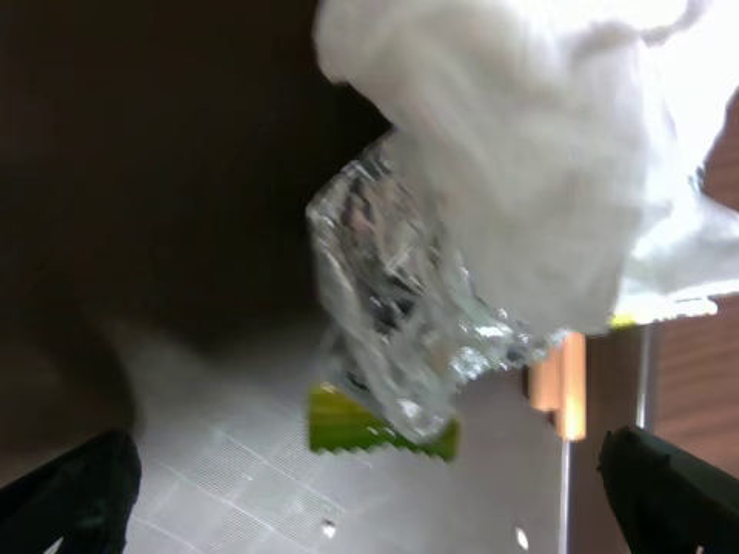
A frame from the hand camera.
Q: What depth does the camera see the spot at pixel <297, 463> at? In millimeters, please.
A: 120 mm.
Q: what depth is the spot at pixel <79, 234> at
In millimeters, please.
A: 98 mm.
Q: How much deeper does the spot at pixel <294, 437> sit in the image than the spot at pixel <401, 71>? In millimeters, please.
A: 31 mm.
